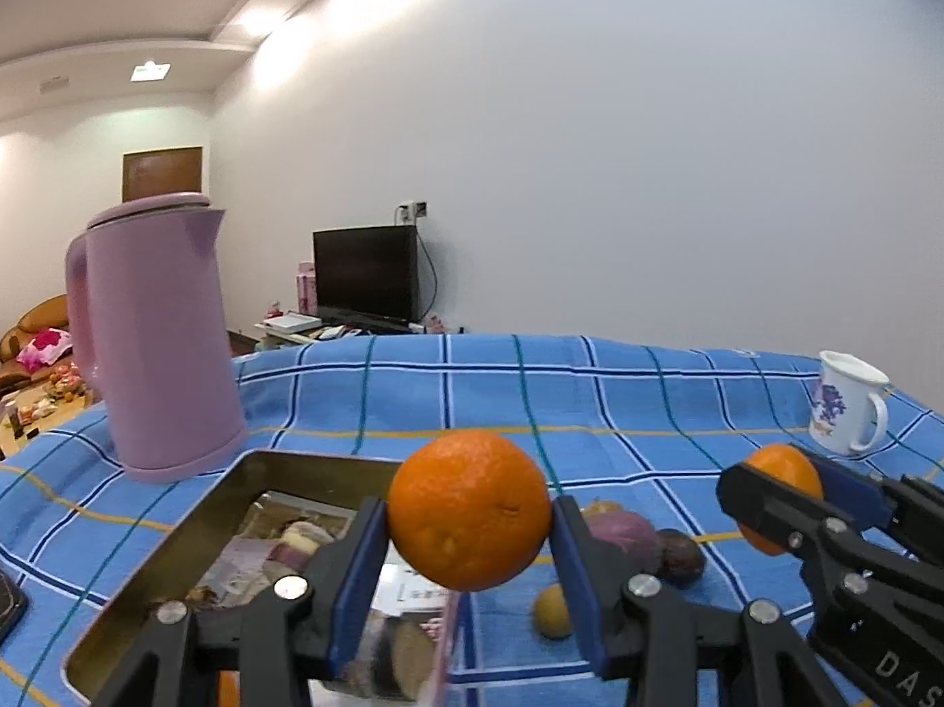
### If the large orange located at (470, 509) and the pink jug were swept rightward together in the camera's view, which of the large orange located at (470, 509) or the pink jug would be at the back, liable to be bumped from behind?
the pink jug

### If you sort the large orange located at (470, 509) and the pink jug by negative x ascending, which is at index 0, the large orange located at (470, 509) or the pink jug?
the large orange

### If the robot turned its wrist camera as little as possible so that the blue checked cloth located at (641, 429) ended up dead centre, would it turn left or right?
right

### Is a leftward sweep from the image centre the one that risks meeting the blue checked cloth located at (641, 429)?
no

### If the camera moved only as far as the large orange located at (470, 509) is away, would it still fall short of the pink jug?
yes

